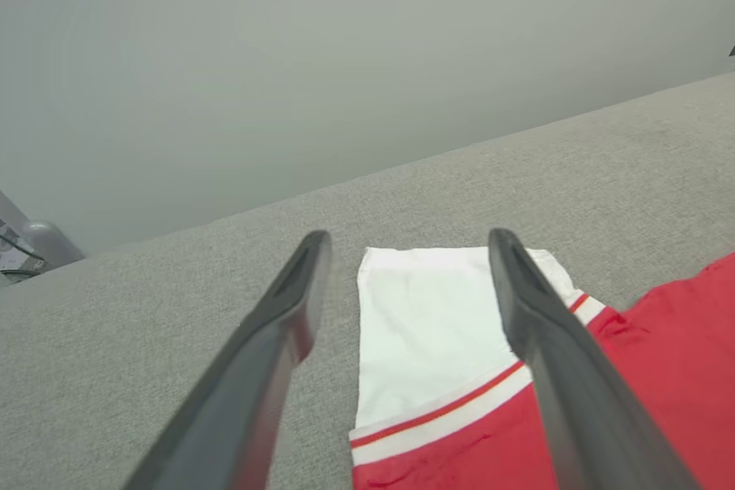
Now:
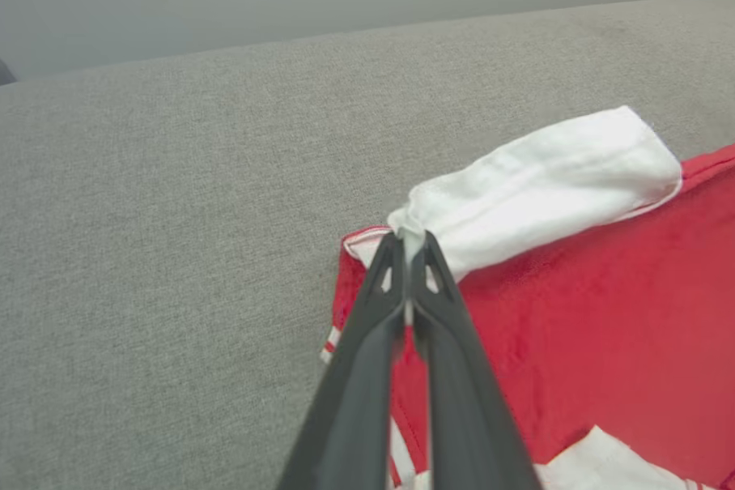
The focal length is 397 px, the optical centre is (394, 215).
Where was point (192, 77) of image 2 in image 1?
[222, 255]
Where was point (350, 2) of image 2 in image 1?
[375, 132]
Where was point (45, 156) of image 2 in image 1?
[77, 366]
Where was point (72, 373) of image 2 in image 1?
out of view
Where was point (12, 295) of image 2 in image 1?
out of view
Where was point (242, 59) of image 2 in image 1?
[271, 227]
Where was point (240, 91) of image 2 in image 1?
[268, 267]
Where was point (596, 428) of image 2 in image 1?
out of view
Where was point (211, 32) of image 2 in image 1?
[246, 178]
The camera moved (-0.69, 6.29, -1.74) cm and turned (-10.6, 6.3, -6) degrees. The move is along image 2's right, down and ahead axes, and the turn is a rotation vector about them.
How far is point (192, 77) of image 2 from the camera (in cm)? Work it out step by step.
Same point in image 1: (222, 255)
Lens distortion: small
Corrected for the turn = (222, 255) rotated by (10.6, -6.3, 6) degrees = (167, 160)
Parallax in y = 160 − 77 = 83 px
Pixels from centre = 160 − 215 = -55 px
Depth = (focal length × move down − pixels from centre × move ahead) ÷ parallax = (397 × 6.29 − (-55) × (-1.74)) ÷ 83 = (2497.13 − 95.7) ÷ 83 = 2401.43 ÷ 83 = 28.9 cm
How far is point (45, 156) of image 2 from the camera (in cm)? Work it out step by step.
Same point in image 1: (77, 366)
Lens distortion: too large to triangulate
Depth ≈ 23.5 cm
